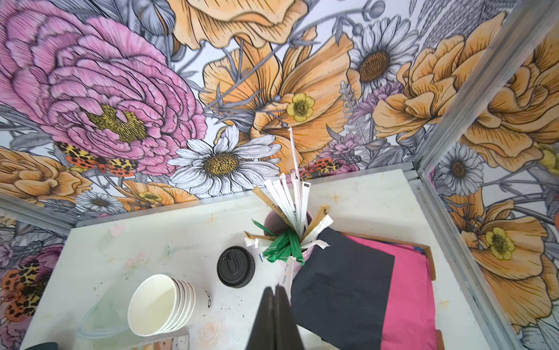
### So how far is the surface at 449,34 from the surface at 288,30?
approx. 27.1 cm

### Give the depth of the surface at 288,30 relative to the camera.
approx. 30.0 cm

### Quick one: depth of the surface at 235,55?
approx. 32.2 cm

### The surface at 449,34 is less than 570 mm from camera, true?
yes

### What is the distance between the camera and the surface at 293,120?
approx. 43.6 cm

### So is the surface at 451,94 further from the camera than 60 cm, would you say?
no

